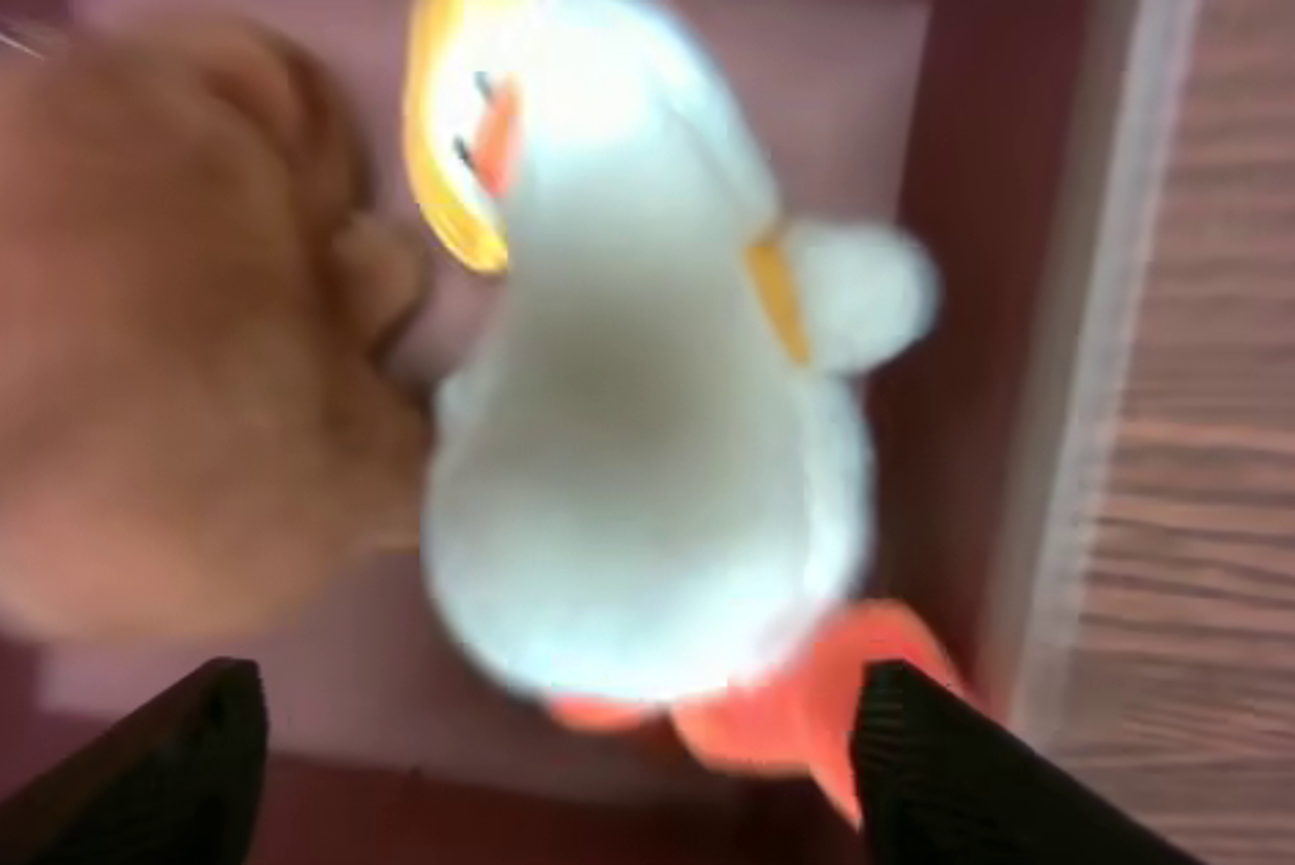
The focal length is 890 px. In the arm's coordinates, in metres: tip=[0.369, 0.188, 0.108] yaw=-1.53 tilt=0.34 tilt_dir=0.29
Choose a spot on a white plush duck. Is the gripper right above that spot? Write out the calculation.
White plush duck: pixel (632, 418)
Where the gripper would land: (570, 575)
Offset right in the image ≈ 0.010 m
Offset up in the image ≈ 0.026 m
Image right, in the arm's axes = (cos(yaw), sin(yaw)) = (cos(-1.53), sin(-1.53)) = (0.041, -0.999)
Image up, in the arm's axes = (-sin(yaw), cos(yaw)) = (0.999, 0.041)
Move = offset right × image right + offset up × image up = 0.010 × (0.041, -0.999) + 0.026 × (0.999, 0.041) = (0.026, -0.009) m
New position = tip + move = (0.369, 0.188) + (0.026, -0.009) = (0.395, 0.179) m
Length of the move = √(0.026² + (-0.009)²) = 0.028 m
Lined up (within 0.02 m)? 0.028 ≥ 0.02, so no
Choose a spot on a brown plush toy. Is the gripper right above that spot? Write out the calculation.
Brown plush toy: pixel (124, 366)
Where the gripper would land: (570, 575)
Offset right in the image ≈ -0.065 m
Offset up in the image ≈ 0.034 m
Image right, in the arm's axes = (cos(yaw), sin(yaw)) = (cos(-1.53), sin(-1.53)) = (0.041, -0.999)
Image up, in the arm's axes = (-sin(yaw), cos(yaw)) = (0.999, 0.041)
Move = offset right × image right + offset up × image up = -0.065 × (0.041, -0.999) + 0.034 × (0.999, 0.041) = (0.031, 0.066) m
New position = tip + move = (0.369, 0.188) + (0.031, 0.066) = (0.400, 0.254) m
Length of the move = √(0.031² + 0.066²) = 0.073 m
Lined up (within 0.02 m)? 0.073 ≥ 0.02, so no
